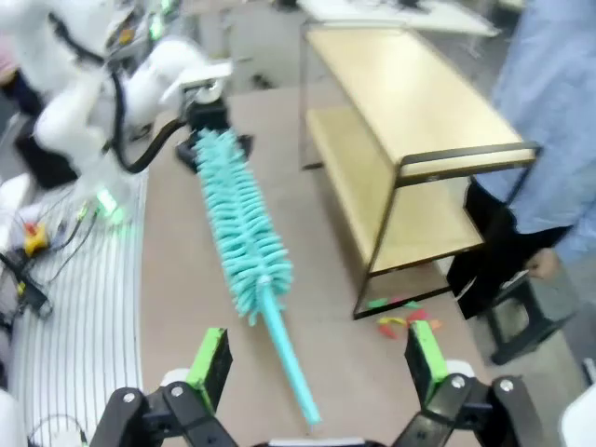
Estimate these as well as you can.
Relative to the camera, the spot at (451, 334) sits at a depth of 51.0 cm.
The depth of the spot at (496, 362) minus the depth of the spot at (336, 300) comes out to 56.6 cm.
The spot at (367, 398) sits 47.4 cm from the camera.
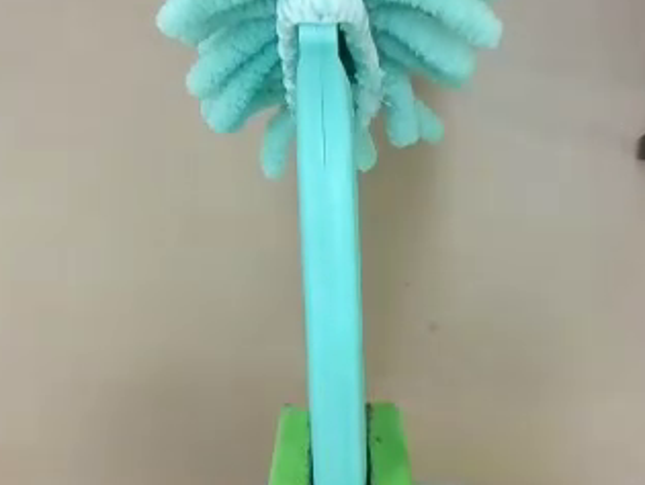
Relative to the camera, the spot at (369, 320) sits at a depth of 37.2 cm.
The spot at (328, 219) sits 12.0 cm from the camera.
